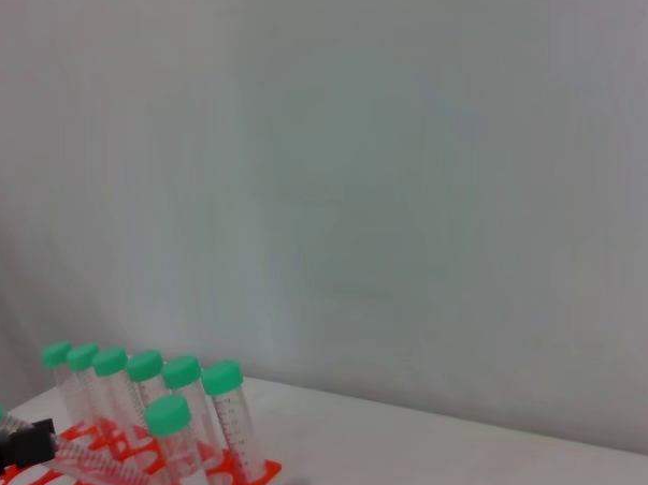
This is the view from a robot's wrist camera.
> Work out how far the point at column 206, row 320 is from the point at column 409, row 62. [inches]
About 12.4 inches, straight-line.
> Work out how far the point at column 132, row 399 is from the point at column 457, row 297. [inches]
About 8.4 inches, straight-line.
> Work out how far the point at column 40, row 290 is from the point at column 358, row 121. [inches]
About 20.3 inches, straight-line.
> Could you estimate how far the point at column 262, row 32 is from the camera? [inches]
Depth: 17.0 inches.
> Find out if the point at column 409, row 62 is farther than 9 inches from the camera
Write 1 for yes and 0 for no.
1
> Of the two, the point at column 457, row 297 and the point at column 206, row 320, which one is farther back?
The point at column 206, row 320 is further away.
> closest to cam between the point at column 358, row 121 and the point at column 40, row 290?
The point at column 358, row 121 sits closer.
> What's the camera's distance to the point at column 132, row 399? [inches]
It's about 16.1 inches away.
